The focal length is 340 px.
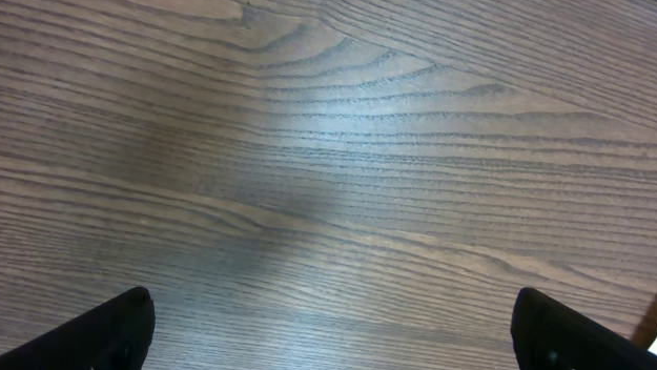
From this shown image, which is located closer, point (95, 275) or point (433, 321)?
point (95, 275)

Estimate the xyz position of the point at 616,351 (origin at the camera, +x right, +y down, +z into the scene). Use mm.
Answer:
(53, 31, 62)

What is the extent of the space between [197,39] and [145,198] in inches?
4.12

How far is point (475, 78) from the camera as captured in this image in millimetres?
240

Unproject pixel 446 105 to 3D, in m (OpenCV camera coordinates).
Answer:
(0.083, -0.056, 0.239)

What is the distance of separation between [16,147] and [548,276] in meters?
0.385

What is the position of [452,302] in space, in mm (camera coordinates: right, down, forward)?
(97, 91, 265)

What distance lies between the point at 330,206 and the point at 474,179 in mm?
109

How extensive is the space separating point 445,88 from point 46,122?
10.01 inches

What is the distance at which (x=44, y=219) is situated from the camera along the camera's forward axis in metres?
0.210

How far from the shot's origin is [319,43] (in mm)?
220

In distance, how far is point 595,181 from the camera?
26.8 centimetres

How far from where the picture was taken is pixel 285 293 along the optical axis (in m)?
0.242

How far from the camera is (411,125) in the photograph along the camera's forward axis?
238mm

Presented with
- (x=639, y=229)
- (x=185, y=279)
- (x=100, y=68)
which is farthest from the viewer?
(x=639, y=229)

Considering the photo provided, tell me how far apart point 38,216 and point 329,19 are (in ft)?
0.722

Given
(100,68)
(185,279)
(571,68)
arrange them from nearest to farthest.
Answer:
(100,68) → (185,279) → (571,68)

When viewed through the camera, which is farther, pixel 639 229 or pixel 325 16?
pixel 639 229

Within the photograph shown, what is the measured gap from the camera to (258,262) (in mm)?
236

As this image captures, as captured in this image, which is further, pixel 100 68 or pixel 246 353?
pixel 246 353

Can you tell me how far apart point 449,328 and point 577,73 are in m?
0.217

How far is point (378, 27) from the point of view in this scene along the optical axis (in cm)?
22.4

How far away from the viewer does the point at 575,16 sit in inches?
9.61
